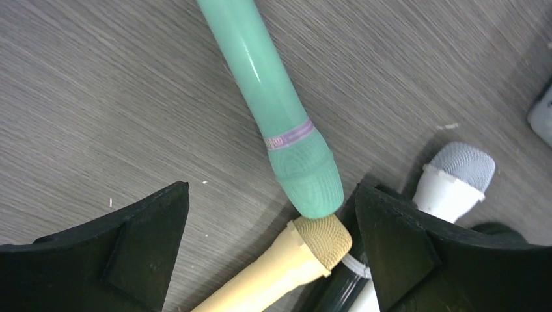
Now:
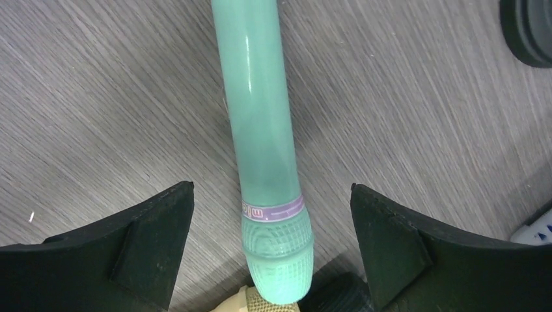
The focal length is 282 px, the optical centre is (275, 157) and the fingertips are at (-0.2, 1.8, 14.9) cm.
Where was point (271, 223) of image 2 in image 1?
[291, 145]
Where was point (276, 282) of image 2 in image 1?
[310, 195]
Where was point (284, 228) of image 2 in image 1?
[303, 146]
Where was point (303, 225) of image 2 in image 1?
[318, 141]
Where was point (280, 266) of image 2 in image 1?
[309, 179]
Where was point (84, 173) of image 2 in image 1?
[138, 157]
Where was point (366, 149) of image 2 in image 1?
[356, 72]
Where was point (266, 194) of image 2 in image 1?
[280, 123]
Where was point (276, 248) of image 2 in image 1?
[301, 164]
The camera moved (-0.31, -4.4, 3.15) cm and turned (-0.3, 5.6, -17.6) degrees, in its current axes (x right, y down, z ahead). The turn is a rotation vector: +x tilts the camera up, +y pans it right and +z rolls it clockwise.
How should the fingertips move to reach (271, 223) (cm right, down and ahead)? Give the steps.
Match in image 1: (291, 145)
Lens distortion: small
Without the rotation = (291, 145) rotated by (0.3, -5.6, 17.6) degrees = (267, 145)
Parallax in y = 145 - 223 = -78 px
Pixels from centre = 145 - 157 = -12 px
Depth = (focal length * move down - pixels from centre * move ahead) / parallax = (282 * (-4.4) - (-12) * 3.15) / (-78) = (-1240.8 - (-37.8)) / (-78) = -1203 / (-78) = 15.4 cm
Right of the camera = (x - centre x) * depth / focal length = (271 - 275) * 15.4 / 282 = -0.2 cm
Down from the camera = (y - centre y) * depth / focal length = (223 - 157) * 15.4 / 282 = 3.6 cm
Offset = (right, down, depth) - fingertips = (-0.2, 3.6, 15.4) - (-0.2, 1.8, 14.9) = (0.0, 1.8, 0.5) cm
Between the fingers? maybe
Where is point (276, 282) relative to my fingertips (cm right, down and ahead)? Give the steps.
Match in image 1: (310, 195)
Lens distortion: small
Without the rotation = (310, 195) rotated by (0.3, -5.6, 17.6) degrees = (270, 198)
Parallax in y = 198 - 282 = -84 px
Pixels from centre = 198 - 157 = 41 px
Depth = (focal length * move down - pixels from centre * move ahead) / parallax = (282 * (-4.4) - 41 * 3.15) / (-84) = (-1240.8 - 129.15) / (-84) = -1369.95 / (-84) = 16.3 cm
Right of the camera = (x - centre x) * depth / focal length = (276 - 275) * 16.3 / 282 = 0.1 cm
Down from the camera = (y - centre y) * depth / focal length = (282 - 157) * 16.3 / 282 = 7.2 cm
Offset = (right, down, depth) - fingertips = (0.1, 7.2, 16.3) - (-0.2, 1.8, 14.9) = (0.3, 5.4, 1.4) cm
Between the fingers? no
